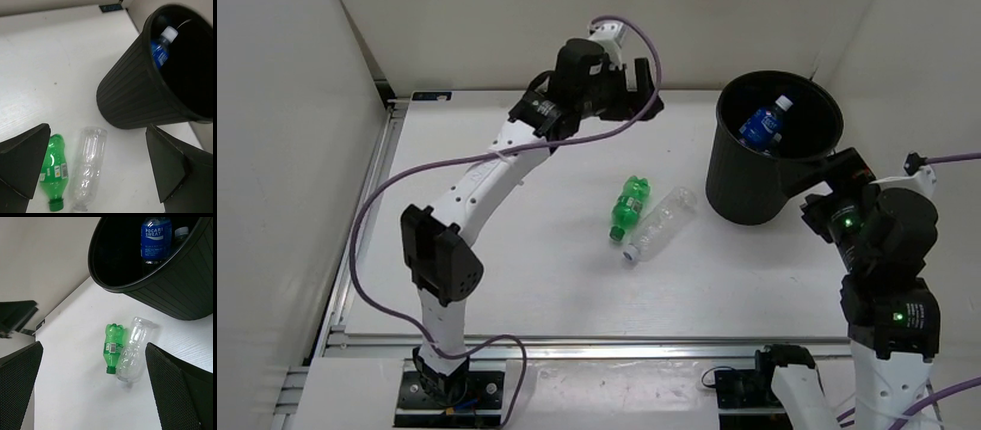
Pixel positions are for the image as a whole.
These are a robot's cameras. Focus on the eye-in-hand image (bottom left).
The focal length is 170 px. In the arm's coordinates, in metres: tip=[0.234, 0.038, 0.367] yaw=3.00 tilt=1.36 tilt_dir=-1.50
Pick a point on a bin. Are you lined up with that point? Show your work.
Bin: at (185, 279)
Spot straight below the gripper: (212, 376)
Error right in the picture ≈ 0.041 m (measured in the arm's xy plane; from this camera angle, the point appears left of the landing spot)
Error up in the picture ≈ 0.129 m
Picture right, in the arm's axes = (cos(yaw), sin(yaw)) = (cos(3.00), sin(3.00)) = (-0.990, 0.141)
Picture up, in the arm's axes = (-sin(yaw), cos(yaw)) = (-0.141, -0.990)
Move = error right × picture right + error up × picture up = 0.041 × (-0.990, 0.141) + 0.129 × (-0.141, -0.990) = (-0.059, -0.122) m
Target = tip + move = (0.234, 0.038) + (-0.059, -0.122) = (0.175, -0.084) m
Length of the move = √((-0.059)² + (-0.122)²) = 0.136 m
Lined up (within 0.02 m)? 0.136 ≥ 0.02, so no
